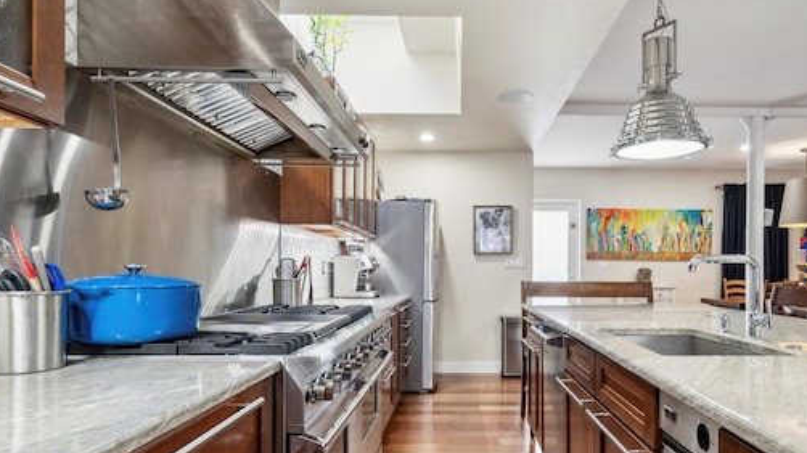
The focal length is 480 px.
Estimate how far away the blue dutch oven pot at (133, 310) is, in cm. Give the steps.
Edge pixels: (68, 308), (201, 301)
True size ≈ 31.0 cm
Size in pixels = √((201 − 68)² + (308 − 301)²) = 133 px
Distance = focal length × true size / size in pixels = 480 × 31.0 / 133 = 111.9 cm
